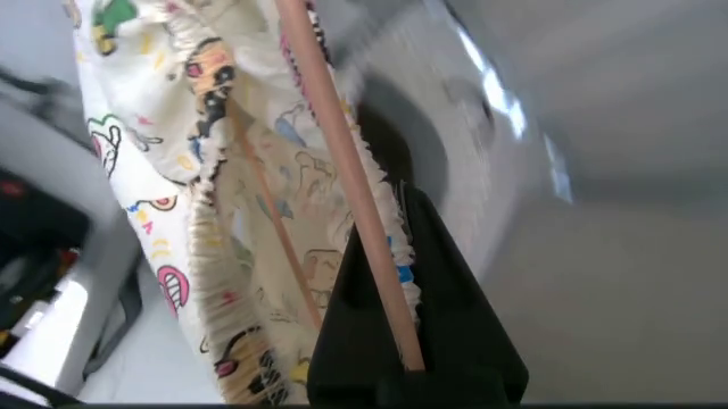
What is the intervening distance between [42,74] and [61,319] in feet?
1.886

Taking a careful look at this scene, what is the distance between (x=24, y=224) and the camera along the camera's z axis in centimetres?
63.8

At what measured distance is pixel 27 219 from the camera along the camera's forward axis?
25.13 inches

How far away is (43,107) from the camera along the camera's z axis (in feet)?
2.740

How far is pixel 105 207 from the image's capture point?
69.2cm

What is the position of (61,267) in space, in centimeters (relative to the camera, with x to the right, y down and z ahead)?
(-58.0, 12.1, 69.7)

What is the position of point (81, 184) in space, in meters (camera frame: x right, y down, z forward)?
(-0.523, -0.038, 0.674)

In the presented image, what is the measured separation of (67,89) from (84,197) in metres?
0.373

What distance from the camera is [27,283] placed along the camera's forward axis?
67.6cm

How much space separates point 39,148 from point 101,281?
0.265m

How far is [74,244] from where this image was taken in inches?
26.72

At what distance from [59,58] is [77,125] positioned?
0.534ft

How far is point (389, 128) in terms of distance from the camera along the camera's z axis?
101.4cm

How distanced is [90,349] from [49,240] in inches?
9.09

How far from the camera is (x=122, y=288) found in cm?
71.5

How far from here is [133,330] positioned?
74.9cm

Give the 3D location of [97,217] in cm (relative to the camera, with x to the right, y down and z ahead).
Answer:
(-50.2, 2.4, 68.7)

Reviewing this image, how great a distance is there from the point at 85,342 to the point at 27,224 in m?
0.250
